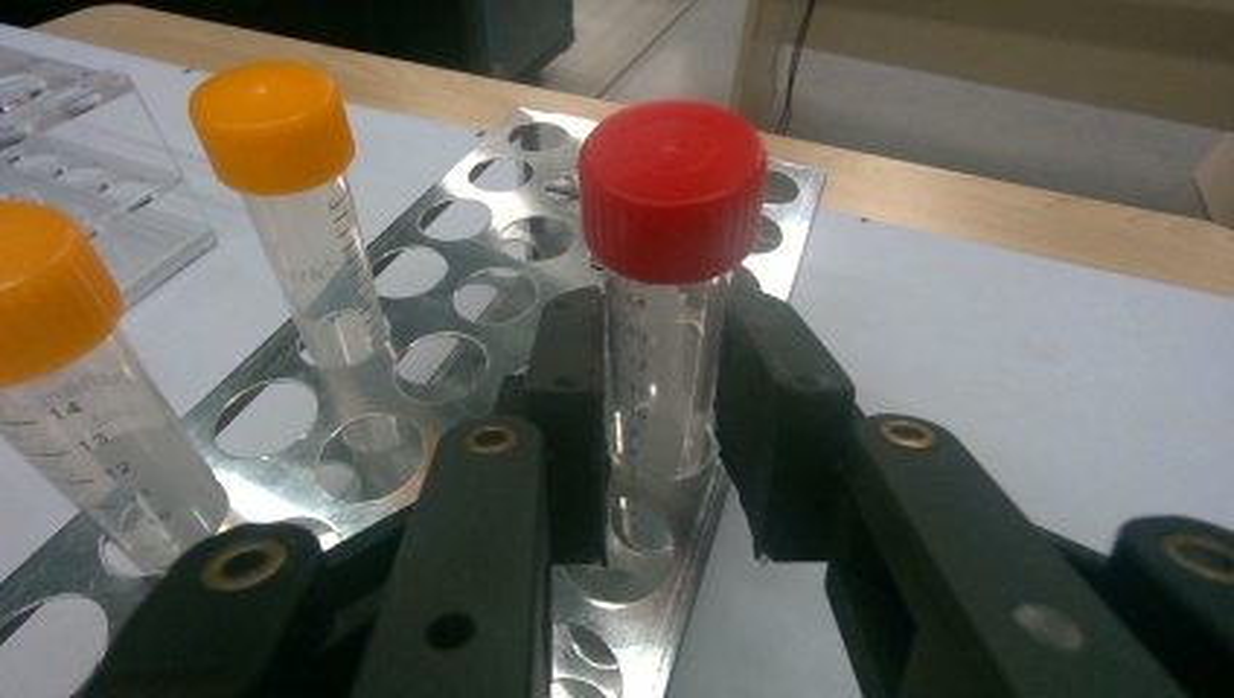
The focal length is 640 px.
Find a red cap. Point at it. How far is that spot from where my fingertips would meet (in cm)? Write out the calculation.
Where the fingertips would meet: at (666, 385), depth ≈ 11.2 cm
Red cap: at (670, 158), depth ≈ 6.2 cm
Ahead = object depth − fingertip depth = 6.2 − 11.2 = -5.0 cm
Right of the fingertips ≈ -0.3 cm
Down from the fingertips ≈ -2.5 cm
Straight-line distance = √(ahead² + right² + down²) = √((-5.0)² + (-0.3)² + (-2.5)²) = 5.6 cm
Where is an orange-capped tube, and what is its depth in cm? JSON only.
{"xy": [88, 417], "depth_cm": 7.6}
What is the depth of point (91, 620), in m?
0.163
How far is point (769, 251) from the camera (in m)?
0.160
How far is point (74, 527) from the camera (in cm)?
9.2
